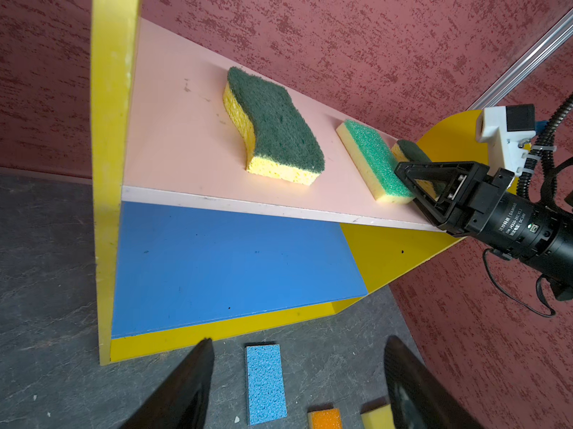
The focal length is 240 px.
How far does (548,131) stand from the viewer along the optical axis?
23.6 cm

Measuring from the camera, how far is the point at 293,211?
19.7 cm

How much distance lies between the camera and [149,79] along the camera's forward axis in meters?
0.193

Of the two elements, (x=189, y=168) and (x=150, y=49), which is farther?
(x=150, y=49)

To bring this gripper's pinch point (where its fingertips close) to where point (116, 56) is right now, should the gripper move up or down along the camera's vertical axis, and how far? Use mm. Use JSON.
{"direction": "up", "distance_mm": 104}

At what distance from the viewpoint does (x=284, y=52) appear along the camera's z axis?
0.449 m

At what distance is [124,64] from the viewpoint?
3.66 inches

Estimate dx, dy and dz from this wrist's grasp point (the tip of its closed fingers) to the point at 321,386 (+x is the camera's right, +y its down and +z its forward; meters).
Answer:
(0.074, 0.309, 0.444)

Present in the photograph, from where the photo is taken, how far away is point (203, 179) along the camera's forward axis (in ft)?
0.536

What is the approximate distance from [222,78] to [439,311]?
86.9 cm

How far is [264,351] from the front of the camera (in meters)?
0.510

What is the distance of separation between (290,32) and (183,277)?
0.430 m

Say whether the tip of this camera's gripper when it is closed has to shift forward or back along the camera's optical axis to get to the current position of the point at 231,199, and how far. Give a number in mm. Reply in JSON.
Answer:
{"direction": "forward", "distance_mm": 71}

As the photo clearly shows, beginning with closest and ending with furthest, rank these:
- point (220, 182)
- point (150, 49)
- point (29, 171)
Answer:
point (220, 182)
point (150, 49)
point (29, 171)

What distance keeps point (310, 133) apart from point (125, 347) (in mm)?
441

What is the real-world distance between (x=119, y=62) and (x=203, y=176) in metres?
0.078

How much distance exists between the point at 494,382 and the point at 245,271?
743 mm

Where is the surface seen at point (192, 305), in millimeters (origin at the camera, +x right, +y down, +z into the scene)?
(-139, 128, 372)

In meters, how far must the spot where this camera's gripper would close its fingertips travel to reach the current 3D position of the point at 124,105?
0.116

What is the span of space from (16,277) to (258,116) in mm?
491

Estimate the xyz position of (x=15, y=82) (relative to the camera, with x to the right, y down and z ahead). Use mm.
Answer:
(-426, -195, 404)

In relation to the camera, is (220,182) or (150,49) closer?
(220,182)

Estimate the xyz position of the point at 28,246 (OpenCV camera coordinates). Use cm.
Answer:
(-44.2, 5.1, 44.1)

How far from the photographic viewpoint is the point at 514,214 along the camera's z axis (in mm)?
230

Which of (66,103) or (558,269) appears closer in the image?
(558,269)

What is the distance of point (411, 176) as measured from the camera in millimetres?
283

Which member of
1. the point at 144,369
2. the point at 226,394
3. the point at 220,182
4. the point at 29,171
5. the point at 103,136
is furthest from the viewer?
the point at 29,171
